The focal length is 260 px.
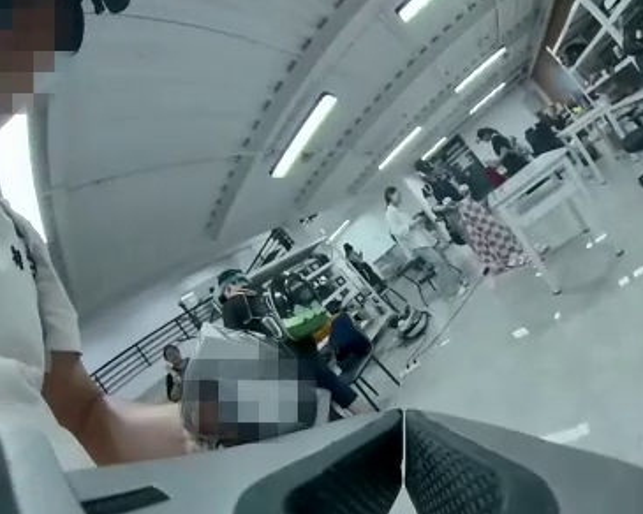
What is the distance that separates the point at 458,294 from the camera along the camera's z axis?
8.737 feet

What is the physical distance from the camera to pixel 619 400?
1.457 ft

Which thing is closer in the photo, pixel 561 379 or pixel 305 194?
pixel 561 379

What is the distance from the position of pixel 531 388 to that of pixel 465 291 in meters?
1.890

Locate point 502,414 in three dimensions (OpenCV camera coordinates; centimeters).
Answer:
(78.4, 72.8, 88.3)

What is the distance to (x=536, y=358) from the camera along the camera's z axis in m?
0.980

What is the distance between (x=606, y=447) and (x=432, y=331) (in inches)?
79.89

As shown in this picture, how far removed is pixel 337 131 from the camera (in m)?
3.791

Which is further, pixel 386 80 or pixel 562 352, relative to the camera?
pixel 386 80

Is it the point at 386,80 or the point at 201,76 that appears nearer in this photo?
the point at 201,76

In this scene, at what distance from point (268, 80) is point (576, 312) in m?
2.941

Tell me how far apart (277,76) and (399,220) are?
186.2 centimetres

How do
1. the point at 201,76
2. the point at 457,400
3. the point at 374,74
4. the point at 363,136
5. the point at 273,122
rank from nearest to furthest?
the point at 457,400 < the point at 201,76 < the point at 273,122 < the point at 374,74 < the point at 363,136

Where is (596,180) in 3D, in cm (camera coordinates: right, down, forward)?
(308.0, -103.8, 198.4)

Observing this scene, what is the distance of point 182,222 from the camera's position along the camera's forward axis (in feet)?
10.398

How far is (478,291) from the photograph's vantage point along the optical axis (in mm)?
2325

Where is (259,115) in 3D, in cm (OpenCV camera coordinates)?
(-65.8, -138.5, 259.8)

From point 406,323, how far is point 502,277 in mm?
1110

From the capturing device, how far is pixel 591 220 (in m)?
1.501

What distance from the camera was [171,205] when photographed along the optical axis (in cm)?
281.4

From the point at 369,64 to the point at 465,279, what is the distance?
2890mm

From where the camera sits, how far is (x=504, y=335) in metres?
1.375

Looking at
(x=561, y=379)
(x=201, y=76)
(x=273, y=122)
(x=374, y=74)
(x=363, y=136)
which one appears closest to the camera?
(x=561, y=379)
